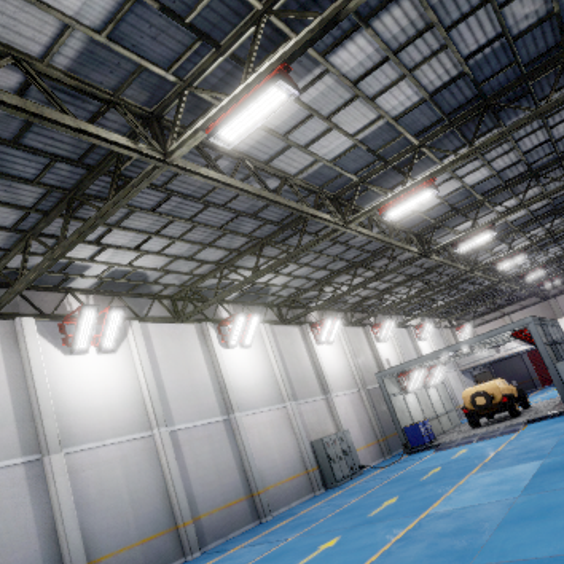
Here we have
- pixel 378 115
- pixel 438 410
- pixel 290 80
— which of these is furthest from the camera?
pixel 438 410

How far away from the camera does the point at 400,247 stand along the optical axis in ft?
65.7

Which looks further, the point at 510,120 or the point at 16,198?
the point at 510,120

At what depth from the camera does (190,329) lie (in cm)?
1990

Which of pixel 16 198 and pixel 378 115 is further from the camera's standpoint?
pixel 378 115

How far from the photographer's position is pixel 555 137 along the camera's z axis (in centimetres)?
1837

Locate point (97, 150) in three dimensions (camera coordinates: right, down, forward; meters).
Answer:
(-3.84, -2.68, 10.47)

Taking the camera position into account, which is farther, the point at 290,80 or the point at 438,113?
the point at 438,113

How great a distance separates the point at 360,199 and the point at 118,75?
33.6 ft

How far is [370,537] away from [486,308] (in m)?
46.8

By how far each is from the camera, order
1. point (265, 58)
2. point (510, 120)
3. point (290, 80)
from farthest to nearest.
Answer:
point (510, 120) > point (265, 58) > point (290, 80)

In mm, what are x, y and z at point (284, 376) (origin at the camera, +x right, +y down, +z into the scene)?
(24, 4459, 23375)

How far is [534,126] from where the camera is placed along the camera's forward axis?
16972 mm

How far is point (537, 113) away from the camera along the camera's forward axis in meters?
13.6

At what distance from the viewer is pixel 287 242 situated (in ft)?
61.9

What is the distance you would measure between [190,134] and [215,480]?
41.2 ft

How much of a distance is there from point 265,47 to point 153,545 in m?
13.3

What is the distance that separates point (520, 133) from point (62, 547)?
17.8 metres

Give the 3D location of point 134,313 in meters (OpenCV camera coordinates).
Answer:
(-5.35, 1.16, 17.85)

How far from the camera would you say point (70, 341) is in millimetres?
15078

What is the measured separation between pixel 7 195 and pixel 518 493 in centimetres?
1274

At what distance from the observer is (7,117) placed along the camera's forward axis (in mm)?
8784

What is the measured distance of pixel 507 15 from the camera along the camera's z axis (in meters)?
11.4
